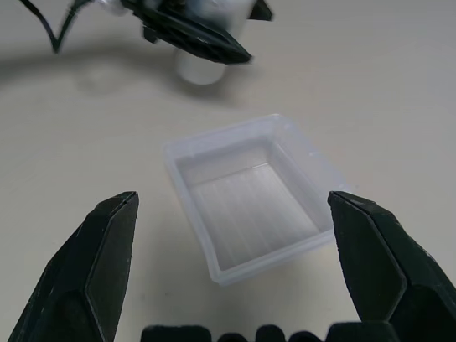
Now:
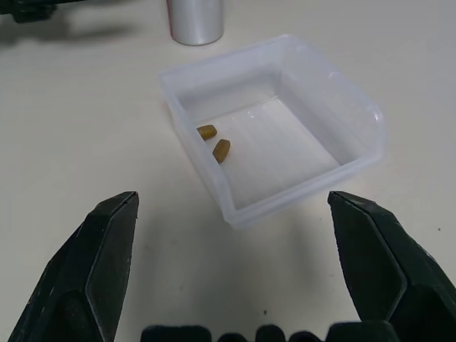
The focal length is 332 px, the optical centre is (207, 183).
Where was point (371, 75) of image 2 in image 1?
[353, 149]
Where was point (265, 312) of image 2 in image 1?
out of view
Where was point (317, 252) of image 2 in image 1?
[294, 313]
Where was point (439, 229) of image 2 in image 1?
hidden
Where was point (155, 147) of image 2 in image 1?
[156, 205]
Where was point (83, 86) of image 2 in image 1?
[95, 142]
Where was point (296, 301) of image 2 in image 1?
out of view
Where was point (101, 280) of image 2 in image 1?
on the gripper
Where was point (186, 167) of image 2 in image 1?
[182, 225]
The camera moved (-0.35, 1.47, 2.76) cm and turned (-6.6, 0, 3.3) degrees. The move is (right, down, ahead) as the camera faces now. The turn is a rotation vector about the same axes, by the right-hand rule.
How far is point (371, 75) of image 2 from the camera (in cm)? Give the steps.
In image 1: (353, 149)
Lens distortion: small
With the camera's turn undone = (353, 149) rotated by (6.6, 0, -3.3) degrees = (353, 101)
Parallax in y = 101 - 75 = 26 px
Pixels from centre = 101 - 183 = -82 px
Depth = (focal length · move down - pixels from centre · move ahead) / parallax = (332 · 1.47 - (-82) · 2.76) / 26 = (488.04 - (-226.32)) / 26 = 714.36 / 26 = 27.5 cm
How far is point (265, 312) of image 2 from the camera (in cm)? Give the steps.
In image 1: out of view, so can't triangulate
Depth ≈ 16.4 cm
